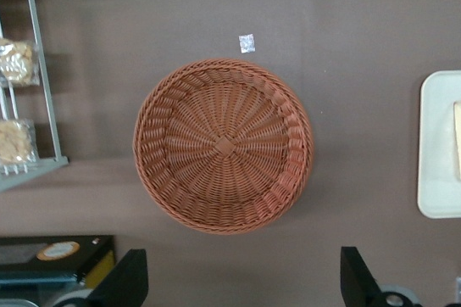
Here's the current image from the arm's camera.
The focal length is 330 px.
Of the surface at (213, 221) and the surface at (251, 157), the surface at (251, 157) is lower.
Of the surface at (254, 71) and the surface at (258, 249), the surface at (258, 249) is lower.
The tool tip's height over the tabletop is 431 millimeters.
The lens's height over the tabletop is 586 millimeters.
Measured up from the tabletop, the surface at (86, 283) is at 109 millimeters.
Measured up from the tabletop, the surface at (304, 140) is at 57 millimeters.
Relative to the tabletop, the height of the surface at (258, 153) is 16 millimeters.
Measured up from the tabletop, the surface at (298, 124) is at 50 millimeters.
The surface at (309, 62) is 0 millimeters above the tabletop.
